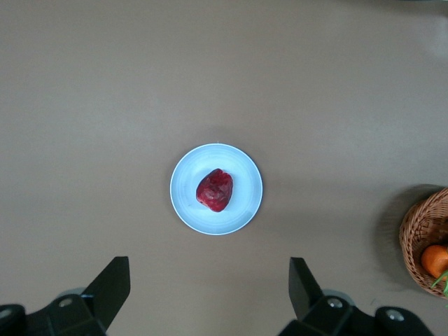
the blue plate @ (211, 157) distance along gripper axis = 438 millimeters
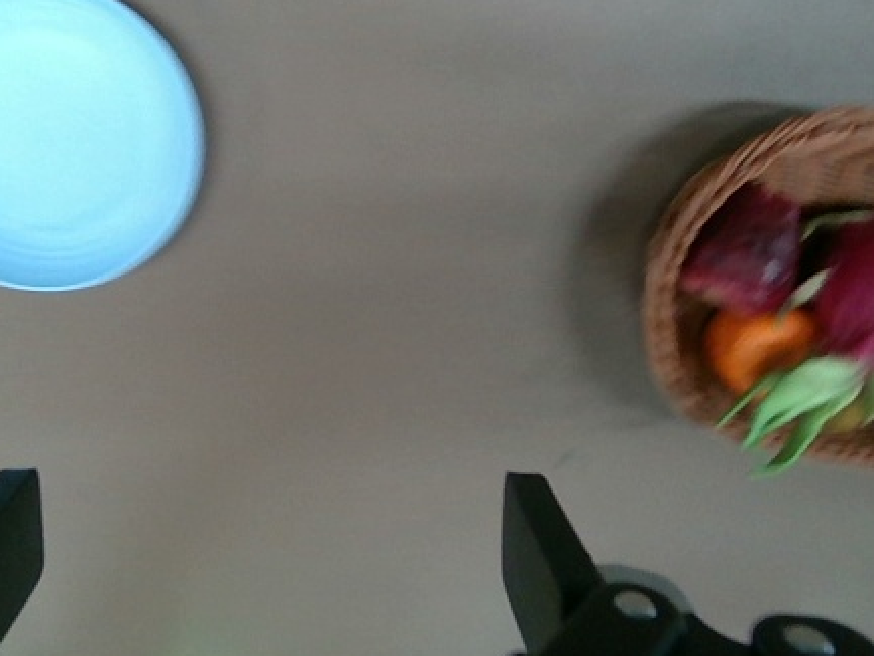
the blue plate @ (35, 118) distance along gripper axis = 338 millimeters
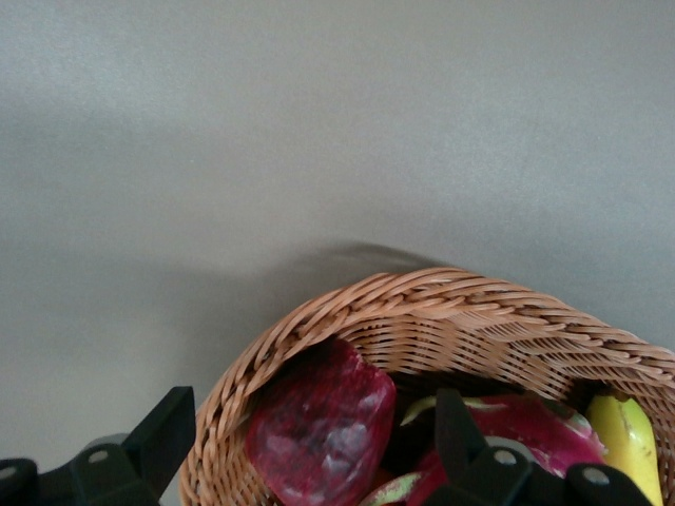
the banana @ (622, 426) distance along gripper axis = 58 millimeters
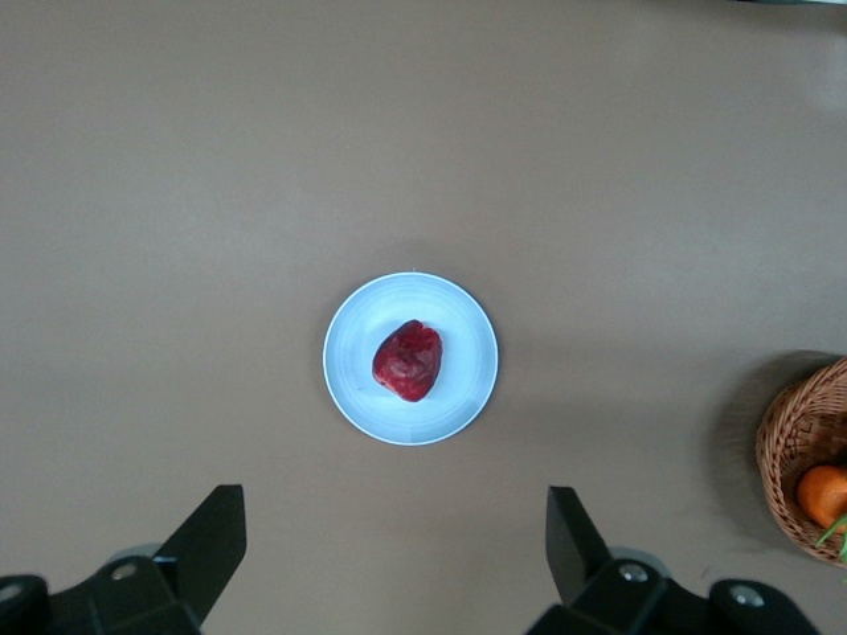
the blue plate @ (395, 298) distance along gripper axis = 438 millimeters
